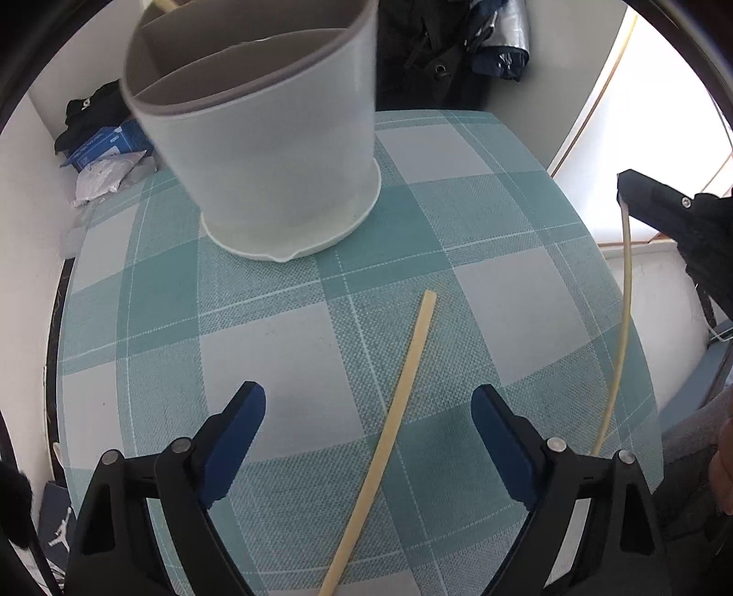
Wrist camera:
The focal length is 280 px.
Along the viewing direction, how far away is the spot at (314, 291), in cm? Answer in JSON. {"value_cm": 15}
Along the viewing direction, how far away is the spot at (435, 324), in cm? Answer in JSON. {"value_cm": 15}
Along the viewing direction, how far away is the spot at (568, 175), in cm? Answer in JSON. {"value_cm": 30}
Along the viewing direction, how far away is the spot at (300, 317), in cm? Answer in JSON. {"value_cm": 15}
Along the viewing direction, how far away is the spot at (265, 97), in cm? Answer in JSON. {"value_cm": 7}
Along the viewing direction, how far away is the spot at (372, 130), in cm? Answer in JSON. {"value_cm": 12}
